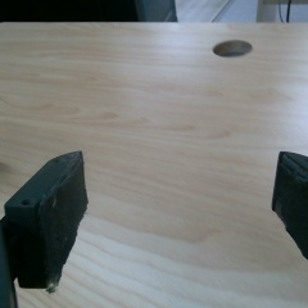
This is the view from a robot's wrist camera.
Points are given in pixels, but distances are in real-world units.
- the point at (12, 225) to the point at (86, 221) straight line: 5.5 inches
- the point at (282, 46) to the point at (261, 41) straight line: 1.2 inches
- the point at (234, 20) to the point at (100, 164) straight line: 84.4 inches
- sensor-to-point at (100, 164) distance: 9.6 inches
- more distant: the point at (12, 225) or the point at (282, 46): The point at (282, 46)
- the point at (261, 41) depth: 14.0 inches
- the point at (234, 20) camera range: 80.0 inches
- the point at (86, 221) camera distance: 8.0 inches
